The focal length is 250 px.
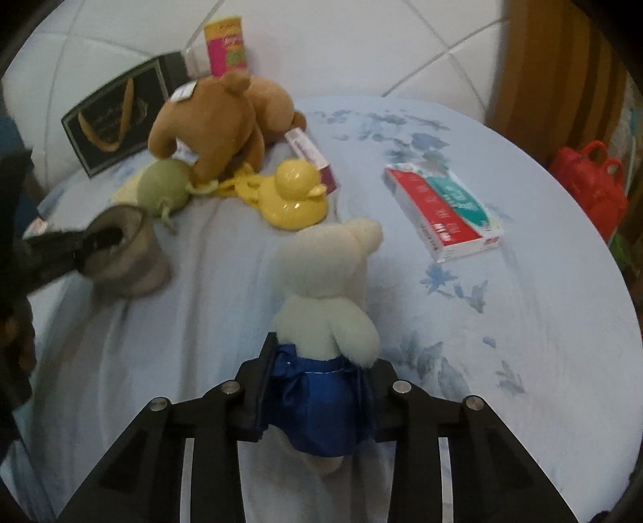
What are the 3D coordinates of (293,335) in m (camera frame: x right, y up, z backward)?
(-0.010, -0.026, -0.105)

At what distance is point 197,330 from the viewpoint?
0.486 feet

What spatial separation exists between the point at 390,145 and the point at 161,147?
265 millimetres

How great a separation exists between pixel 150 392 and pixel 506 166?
465mm

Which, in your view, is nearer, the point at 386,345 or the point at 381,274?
the point at 386,345

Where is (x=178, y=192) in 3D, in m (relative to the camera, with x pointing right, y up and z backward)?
(-0.135, 0.081, -0.206)

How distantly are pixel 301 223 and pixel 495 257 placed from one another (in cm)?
16.1

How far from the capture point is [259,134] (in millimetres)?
224

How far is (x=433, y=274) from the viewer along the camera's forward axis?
161 millimetres

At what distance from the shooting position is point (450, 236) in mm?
158

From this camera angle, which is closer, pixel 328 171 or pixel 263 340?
pixel 263 340

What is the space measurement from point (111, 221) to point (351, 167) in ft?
0.828

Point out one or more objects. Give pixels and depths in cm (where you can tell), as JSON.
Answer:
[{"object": "toothpaste box", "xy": [442, 209], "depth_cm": 17.3}, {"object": "small white teddy bear", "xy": [330, 290], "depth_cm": 10.6}, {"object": "yellow duck", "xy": [293, 193], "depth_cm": 16.7}, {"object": "red bag", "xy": [591, 181]}]

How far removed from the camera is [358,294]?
0.114 meters

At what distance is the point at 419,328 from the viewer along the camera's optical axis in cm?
13.9

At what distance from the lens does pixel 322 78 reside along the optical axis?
0.408 metres

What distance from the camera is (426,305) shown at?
148 mm

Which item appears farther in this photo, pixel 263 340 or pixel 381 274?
pixel 381 274
